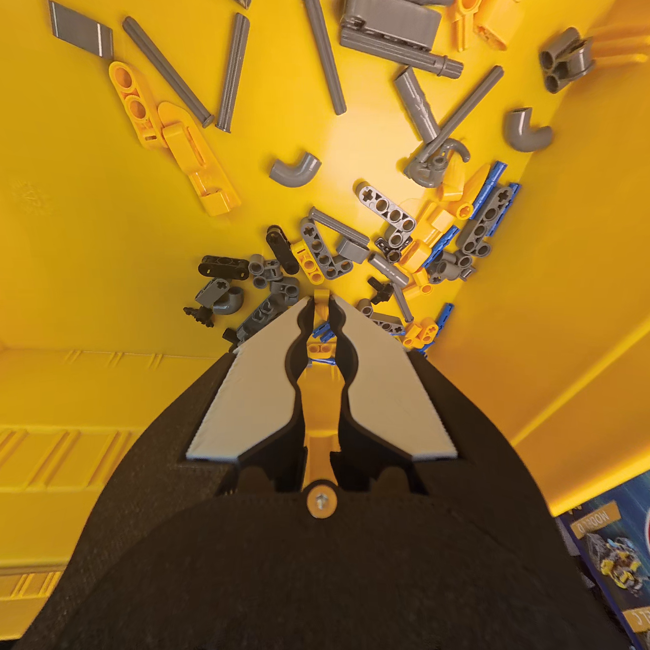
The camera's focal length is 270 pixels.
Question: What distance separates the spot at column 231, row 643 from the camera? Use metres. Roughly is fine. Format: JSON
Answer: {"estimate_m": 0.04}

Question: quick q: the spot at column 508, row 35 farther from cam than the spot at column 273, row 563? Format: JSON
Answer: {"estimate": true}

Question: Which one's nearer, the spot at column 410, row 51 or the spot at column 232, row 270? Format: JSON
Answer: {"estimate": "spot at column 410, row 51"}

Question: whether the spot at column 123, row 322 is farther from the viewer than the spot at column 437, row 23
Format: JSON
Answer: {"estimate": true}

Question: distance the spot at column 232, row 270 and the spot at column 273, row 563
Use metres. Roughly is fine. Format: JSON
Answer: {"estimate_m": 0.11}

